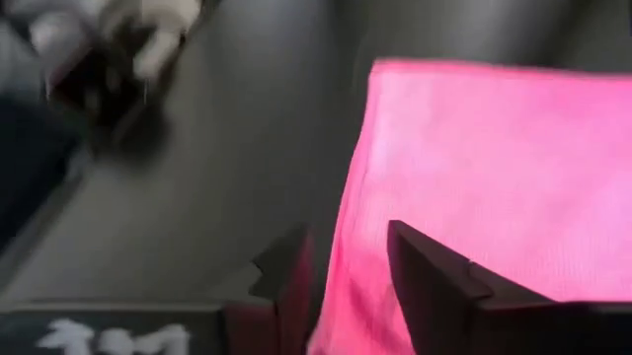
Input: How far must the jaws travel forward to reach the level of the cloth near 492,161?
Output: 0.047 m
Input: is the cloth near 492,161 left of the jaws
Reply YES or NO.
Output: NO
